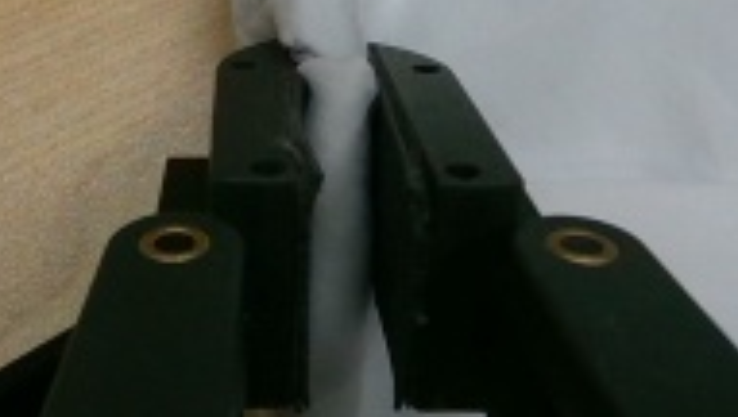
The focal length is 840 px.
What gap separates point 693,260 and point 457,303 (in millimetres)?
37

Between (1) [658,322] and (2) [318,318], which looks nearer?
(1) [658,322]

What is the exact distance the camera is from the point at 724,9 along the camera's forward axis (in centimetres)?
12.3

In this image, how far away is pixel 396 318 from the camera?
0.086 m

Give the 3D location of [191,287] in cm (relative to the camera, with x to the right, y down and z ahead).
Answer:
(-1.4, 0.6, 6.6)

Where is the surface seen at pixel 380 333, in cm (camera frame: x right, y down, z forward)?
(0.1, 1.3, 9.3)

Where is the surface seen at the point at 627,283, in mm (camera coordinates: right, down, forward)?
(21, 6, 72)

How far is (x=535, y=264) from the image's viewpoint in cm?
7.4

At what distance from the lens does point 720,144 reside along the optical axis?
0.366 feet

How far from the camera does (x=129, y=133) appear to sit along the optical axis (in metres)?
0.110

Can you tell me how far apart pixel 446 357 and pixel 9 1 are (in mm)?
80

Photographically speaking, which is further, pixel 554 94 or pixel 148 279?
pixel 554 94

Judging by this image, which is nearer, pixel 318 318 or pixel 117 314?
pixel 117 314

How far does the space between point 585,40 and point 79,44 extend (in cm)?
7.0

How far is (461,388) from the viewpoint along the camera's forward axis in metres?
0.085

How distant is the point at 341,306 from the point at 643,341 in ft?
0.112

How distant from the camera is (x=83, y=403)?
2.12 inches

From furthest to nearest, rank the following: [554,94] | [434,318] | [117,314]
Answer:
[554,94] → [434,318] → [117,314]

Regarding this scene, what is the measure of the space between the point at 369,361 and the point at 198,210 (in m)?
0.024

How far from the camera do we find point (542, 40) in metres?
0.113

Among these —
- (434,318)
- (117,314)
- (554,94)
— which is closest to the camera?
(117,314)

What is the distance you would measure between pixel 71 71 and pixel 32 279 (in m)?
0.030

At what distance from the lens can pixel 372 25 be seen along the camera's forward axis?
4.22 inches
